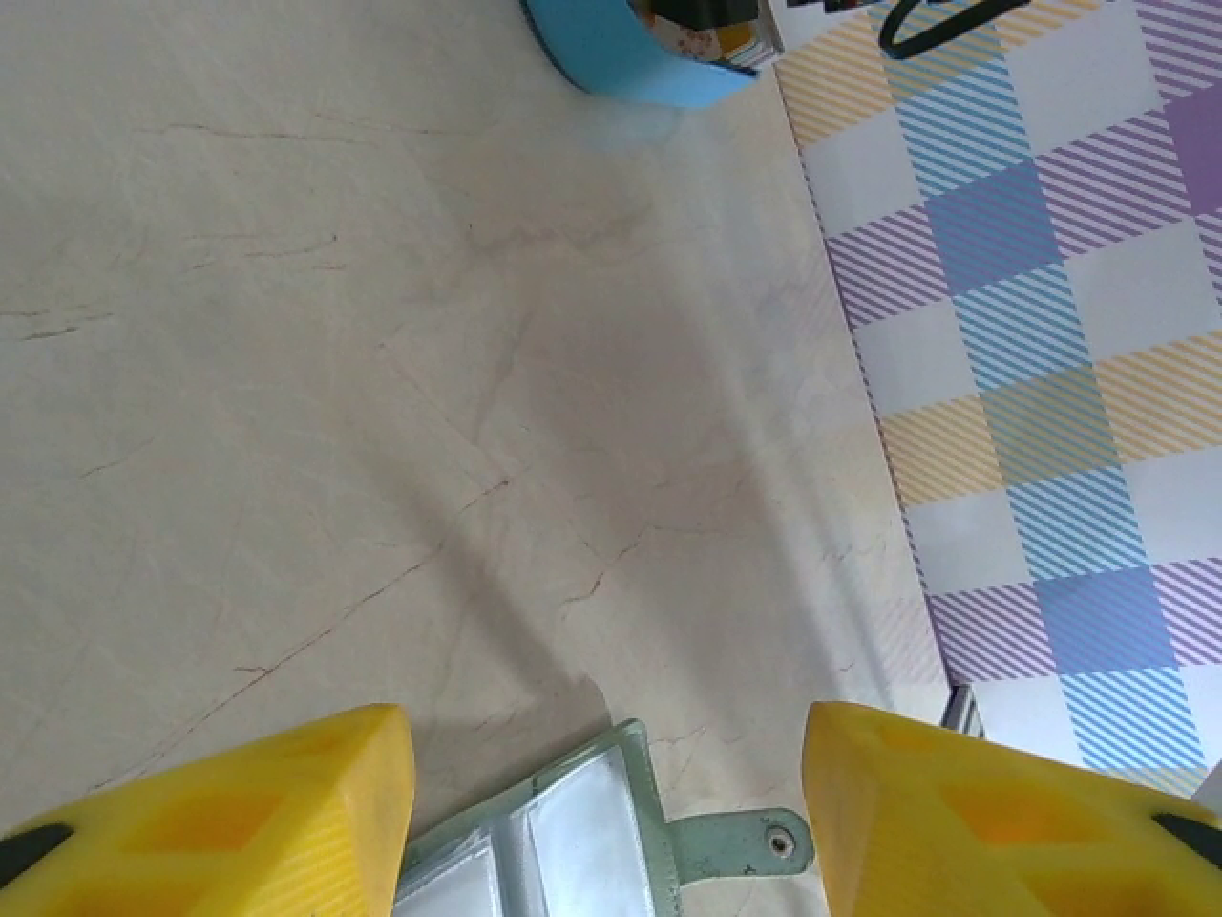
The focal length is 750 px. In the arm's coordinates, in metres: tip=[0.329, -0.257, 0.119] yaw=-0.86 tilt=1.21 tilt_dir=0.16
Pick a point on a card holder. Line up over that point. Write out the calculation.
Card holder: at (556, 849)
Going straight down, the gripper lands at: (188, 780)
Gap right in the image ≈ 0.103 m
Gap up in the image ≈ -0.012 m
Image right, in the arm's axes = (cos(yaw), sin(yaw)) = (cos(-0.86), sin(-0.86)) = (0.652, -0.758)
Image up, in the arm's axes = (-sin(yaw), cos(yaw)) = (0.758, 0.652)
Move = gap right * image right + gap up * image up = 0.103 * (0.652, -0.758) + (-0.012) * (0.758, 0.652) = (0.058, -0.086) m
Target = tip + move = (0.329, -0.257) + (0.058, -0.086) = (0.387, -0.343) m
Length of the move = sqrt(0.058^2 + (-0.086)^2) = 0.104 m
Lined up already (within 0.02 m)? 0.104 >= 0.02, so no
